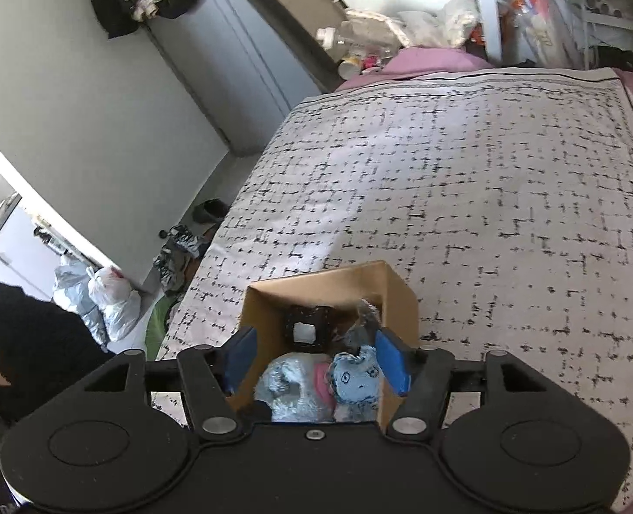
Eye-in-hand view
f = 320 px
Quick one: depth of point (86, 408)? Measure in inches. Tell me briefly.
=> Depth: 2.0 inches.
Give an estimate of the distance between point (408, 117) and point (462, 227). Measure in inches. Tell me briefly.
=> Looks like 11.2 inches.
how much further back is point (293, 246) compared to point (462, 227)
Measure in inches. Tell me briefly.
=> Looks like 4.7 inches.
